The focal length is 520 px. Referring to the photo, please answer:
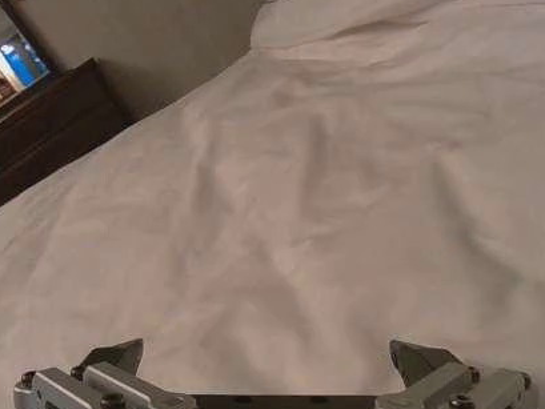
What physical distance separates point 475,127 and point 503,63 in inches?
4.29

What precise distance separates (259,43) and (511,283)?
4.288ft

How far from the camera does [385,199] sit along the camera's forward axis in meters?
0.366

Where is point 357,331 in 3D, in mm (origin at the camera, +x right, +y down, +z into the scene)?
(44, 66, 271)

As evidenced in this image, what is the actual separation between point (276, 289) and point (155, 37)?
319.3 cm

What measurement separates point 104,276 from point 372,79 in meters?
0.379

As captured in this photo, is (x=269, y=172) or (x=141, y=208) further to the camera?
(x=141, y=208)

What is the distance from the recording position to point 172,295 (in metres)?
0.437

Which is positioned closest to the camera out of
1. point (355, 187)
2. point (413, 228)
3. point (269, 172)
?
point (413, 228)

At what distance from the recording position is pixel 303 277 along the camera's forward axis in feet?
1.124

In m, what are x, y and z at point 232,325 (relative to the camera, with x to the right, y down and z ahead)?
(-0.027, 0.081, 0.342)

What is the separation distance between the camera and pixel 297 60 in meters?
1.029

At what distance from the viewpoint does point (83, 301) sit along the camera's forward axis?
50.2cm

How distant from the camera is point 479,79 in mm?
474

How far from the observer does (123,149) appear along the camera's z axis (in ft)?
3.676

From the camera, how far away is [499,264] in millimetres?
258

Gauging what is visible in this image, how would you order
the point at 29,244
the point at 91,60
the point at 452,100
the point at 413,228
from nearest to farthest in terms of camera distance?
the point at 413,228 < the point at 452,100 < the point at 29,244 < the point at 91,60

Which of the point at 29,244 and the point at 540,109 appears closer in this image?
the point at 540,109

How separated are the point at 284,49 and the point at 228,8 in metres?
2.305

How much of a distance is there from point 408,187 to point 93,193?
664 millimetres

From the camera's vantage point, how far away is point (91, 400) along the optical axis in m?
0.125

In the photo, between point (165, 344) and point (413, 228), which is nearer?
point (413, 228)

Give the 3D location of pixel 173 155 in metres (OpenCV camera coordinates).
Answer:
(-0.153, -0.075, 0.805)
